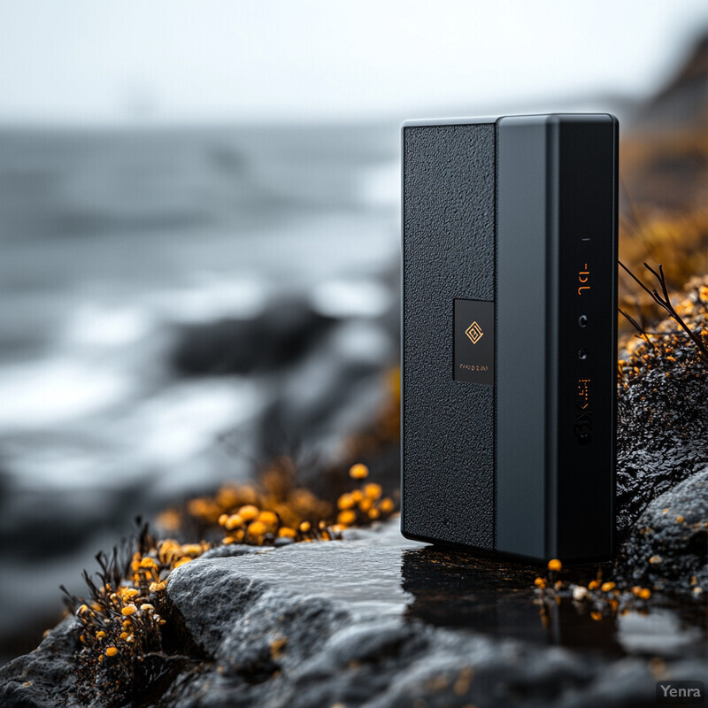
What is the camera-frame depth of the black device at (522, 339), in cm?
53.1
